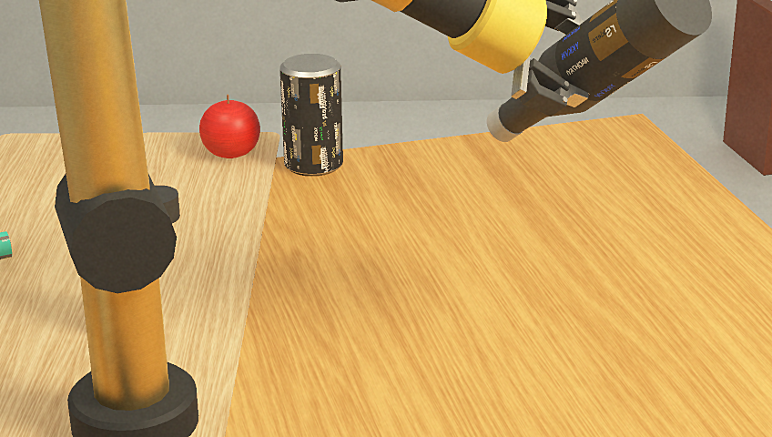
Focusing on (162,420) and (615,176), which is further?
(615,176)

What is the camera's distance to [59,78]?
1035 mm

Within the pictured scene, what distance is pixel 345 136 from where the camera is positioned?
3.82m

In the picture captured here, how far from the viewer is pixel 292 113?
1.59 m

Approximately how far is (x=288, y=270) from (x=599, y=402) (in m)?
0.36

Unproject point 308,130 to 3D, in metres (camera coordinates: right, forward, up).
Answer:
(-0.084, 1.595, 0.095)

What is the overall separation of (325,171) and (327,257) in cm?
18.9

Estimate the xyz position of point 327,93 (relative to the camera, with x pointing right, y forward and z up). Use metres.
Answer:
(-0.063, 1.582, 0.134)

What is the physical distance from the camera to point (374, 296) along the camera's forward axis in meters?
1.38

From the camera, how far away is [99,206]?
1.06 metres

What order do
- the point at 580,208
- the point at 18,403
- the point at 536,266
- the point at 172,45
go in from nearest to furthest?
1. the point at 18,403
2. the point at 536,266
3. the point at 580,208
4. the point at 172,45

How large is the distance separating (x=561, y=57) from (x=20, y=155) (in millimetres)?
756

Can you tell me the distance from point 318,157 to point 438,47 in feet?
7.86

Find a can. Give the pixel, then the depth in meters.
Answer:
(311, 114), 1.586 meters

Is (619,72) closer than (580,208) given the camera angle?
Yes

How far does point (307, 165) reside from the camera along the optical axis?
1.61m

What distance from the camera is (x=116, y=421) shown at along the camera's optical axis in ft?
3.74

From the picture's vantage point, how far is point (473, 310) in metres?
1.36
